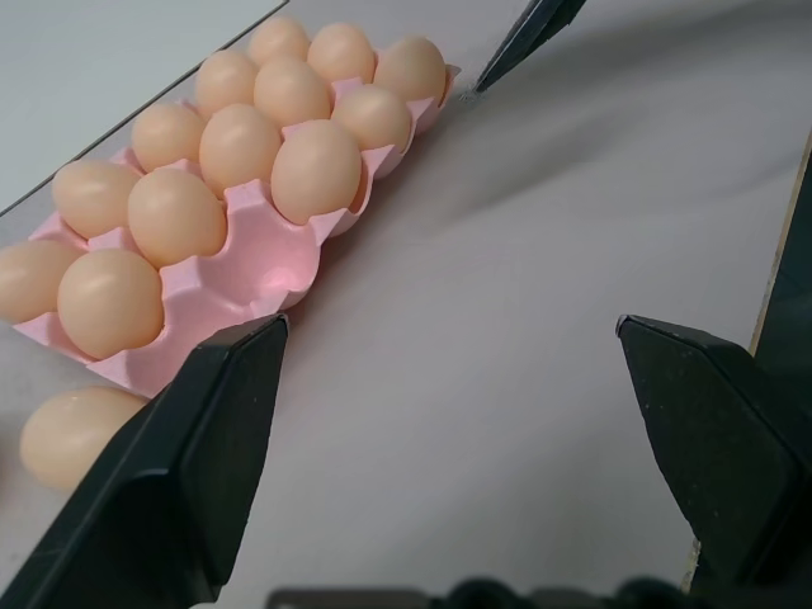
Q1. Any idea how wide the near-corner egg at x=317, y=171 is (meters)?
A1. About 0.04 m.

